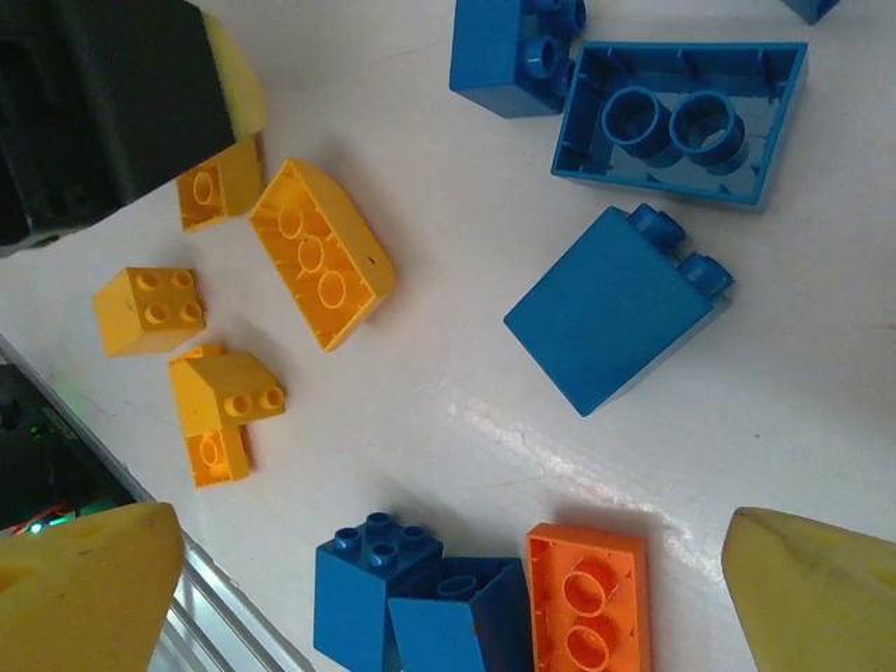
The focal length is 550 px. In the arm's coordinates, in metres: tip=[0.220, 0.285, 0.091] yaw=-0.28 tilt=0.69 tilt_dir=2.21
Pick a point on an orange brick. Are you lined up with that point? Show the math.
Orange brick: pixel (588, 595)
Going straight down, the gripper lands at: (602, 437)
Offset right in the image ~ 0.000 m
Offset up in the image ~ -0.044 m
Image right, in the arm's axes = (cos(yaw), sin(yaw)) = (cos(-0.28), sin(-0.28)) = (0.961, -0.276)
Image up, in the arm's axes = (-sin(yaw), cos(yaw)) = (0.276, 0.961)
Move = offset right * image right + offset up * image up = 0.000 * (0.961, -0.276) + (-0.044) * (0.276, 0.961) = (-0.012, -0.042) m
Target = tip + move = (0.220, 0.285) + (-0.012, -0.042) = (0.208, 0.243) m
Length of the move = sqrt((-0.012)**2 + (-0.042)**2) = 0.044 m
Lined up (within 0.02 m)? 0.044 >= 0.02, so no
